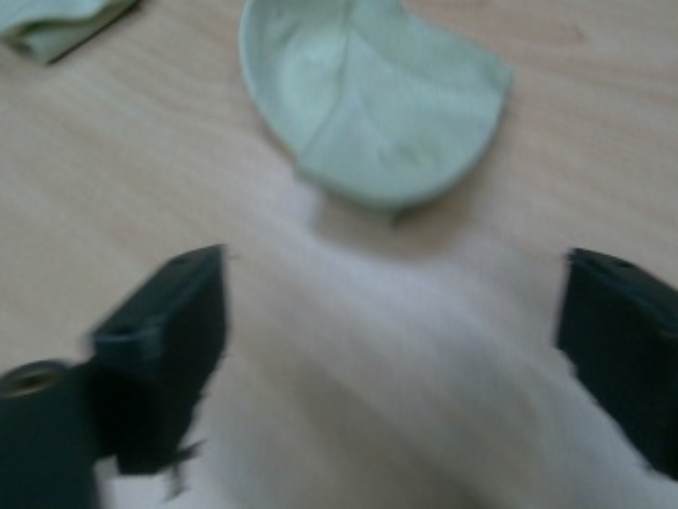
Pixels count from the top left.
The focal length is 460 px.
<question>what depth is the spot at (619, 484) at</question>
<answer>approx. 0.103 m</answer>
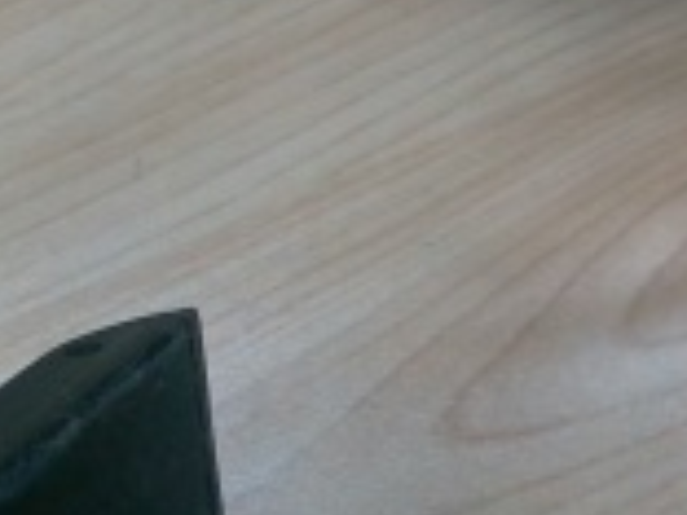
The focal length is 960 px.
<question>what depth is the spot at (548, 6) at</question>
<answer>approx. 0.167 m</answer>
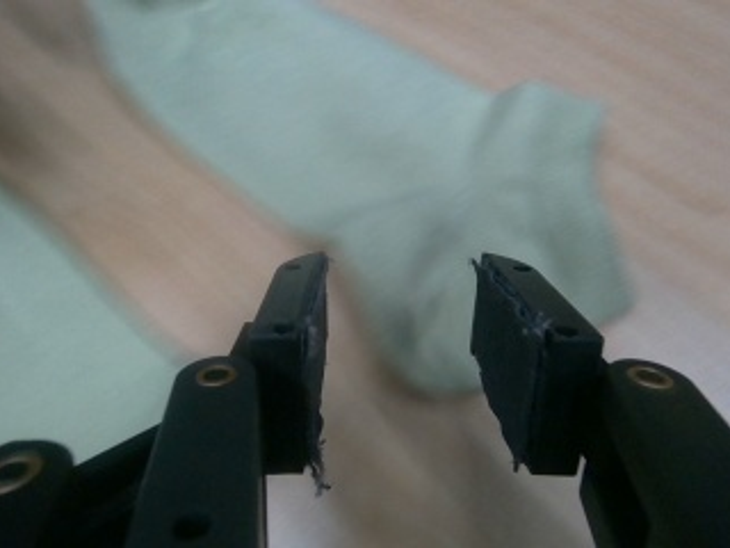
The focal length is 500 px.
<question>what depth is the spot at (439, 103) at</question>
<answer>approx. 0.164 m</answer>
